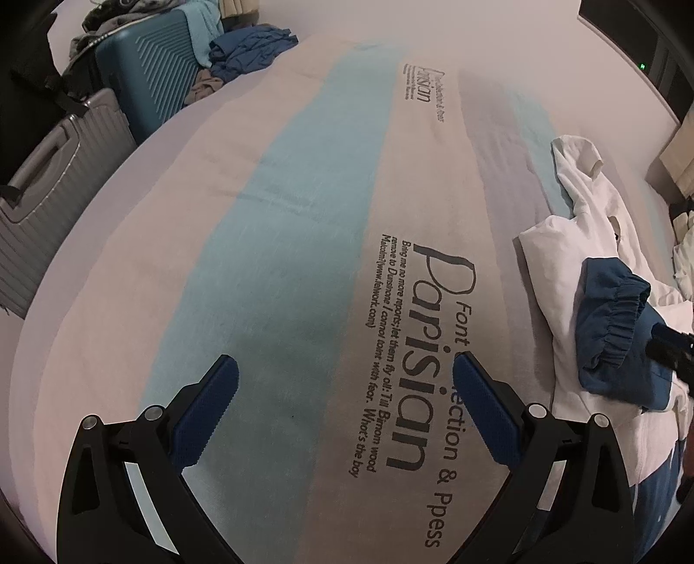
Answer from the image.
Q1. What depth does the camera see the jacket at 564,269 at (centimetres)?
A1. 19.6 centimetres

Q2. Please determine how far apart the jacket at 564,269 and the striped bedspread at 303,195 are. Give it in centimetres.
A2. 27.6 centimetres

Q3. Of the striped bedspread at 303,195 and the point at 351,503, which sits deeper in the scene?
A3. the striped bedspread at 303,195

